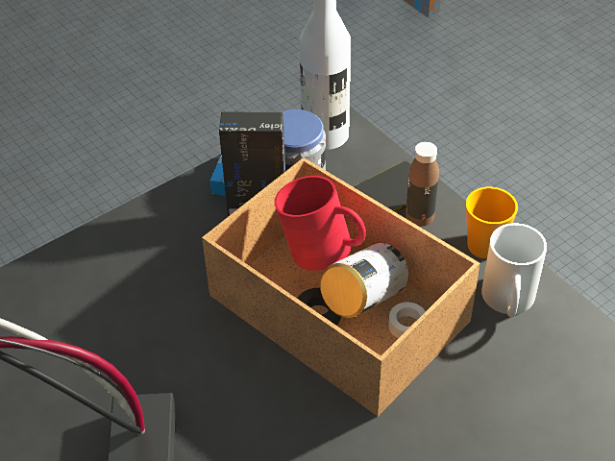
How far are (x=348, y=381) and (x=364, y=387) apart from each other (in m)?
0.029

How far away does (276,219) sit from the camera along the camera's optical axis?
57.88 inches

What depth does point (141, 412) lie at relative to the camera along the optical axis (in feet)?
4.015

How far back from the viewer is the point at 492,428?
1.291 m

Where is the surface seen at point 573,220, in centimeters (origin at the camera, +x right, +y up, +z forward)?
(71.0, 2.7, 277.1)

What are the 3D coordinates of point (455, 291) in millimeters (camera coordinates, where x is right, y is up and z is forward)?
(186, -76, 1299)

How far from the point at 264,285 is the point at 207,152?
170.3 centimetres

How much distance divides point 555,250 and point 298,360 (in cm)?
149.3

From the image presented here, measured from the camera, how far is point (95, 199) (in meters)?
2.850

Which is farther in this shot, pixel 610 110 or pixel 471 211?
pixel 610 110

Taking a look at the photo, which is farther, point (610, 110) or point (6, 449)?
point (610, 110)

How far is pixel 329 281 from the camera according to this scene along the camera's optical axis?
1.350 meters

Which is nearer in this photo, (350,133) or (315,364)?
(315,364)

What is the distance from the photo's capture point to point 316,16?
148.3 centimetres

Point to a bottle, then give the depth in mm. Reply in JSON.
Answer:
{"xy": [423, 185], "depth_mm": 1463}

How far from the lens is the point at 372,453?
50.01 inches

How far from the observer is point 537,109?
307.7 cm

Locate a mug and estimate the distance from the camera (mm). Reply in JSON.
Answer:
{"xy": [512, 279], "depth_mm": 1359}

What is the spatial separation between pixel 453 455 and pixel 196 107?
201.5 cm
